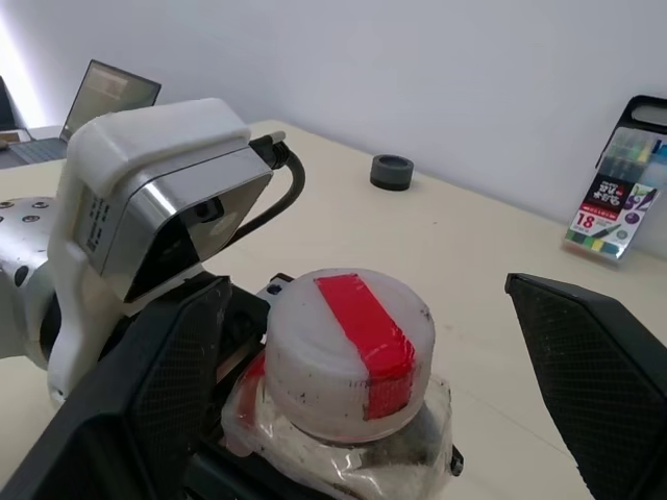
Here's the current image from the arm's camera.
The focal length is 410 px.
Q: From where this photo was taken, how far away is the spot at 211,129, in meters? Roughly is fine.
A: That's 0.11 m.
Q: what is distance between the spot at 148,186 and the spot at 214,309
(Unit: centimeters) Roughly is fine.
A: Straight line: 3 cm.
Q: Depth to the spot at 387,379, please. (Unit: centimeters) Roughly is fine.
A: It's roughly 8 cm from the lens.
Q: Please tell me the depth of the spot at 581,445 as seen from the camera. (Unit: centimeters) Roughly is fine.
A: Maybe 7 cm.
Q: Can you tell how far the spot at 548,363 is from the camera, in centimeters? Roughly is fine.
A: The depth is 8 cm.
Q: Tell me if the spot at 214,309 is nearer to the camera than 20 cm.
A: yes
